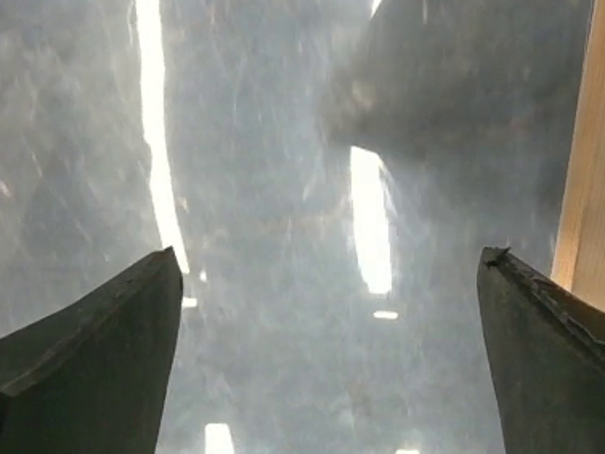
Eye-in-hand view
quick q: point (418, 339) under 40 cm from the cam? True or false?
true
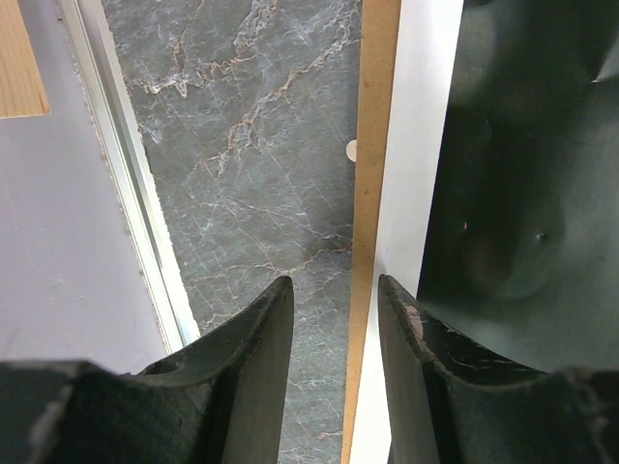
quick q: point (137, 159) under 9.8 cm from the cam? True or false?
false
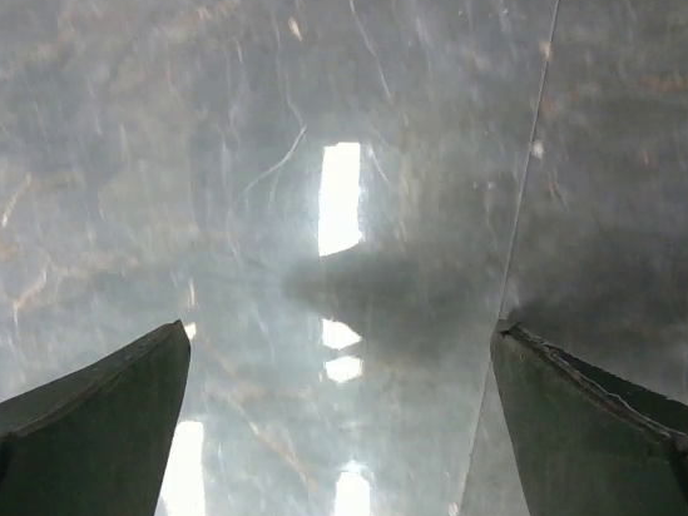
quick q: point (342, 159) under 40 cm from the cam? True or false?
true
